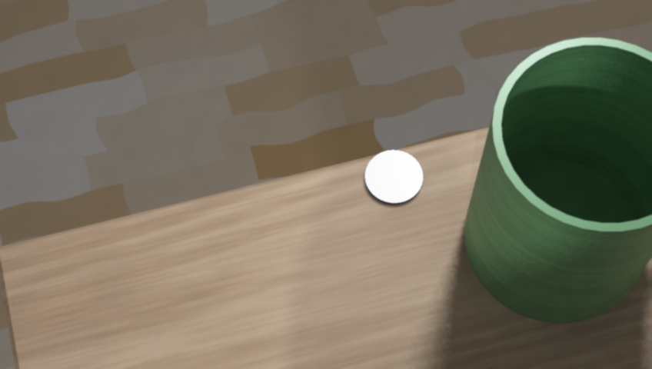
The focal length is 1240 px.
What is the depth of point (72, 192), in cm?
148.4
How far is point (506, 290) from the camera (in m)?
0.48
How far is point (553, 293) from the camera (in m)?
0.46
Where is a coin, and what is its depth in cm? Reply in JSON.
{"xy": [394, 177], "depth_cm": 51.5}
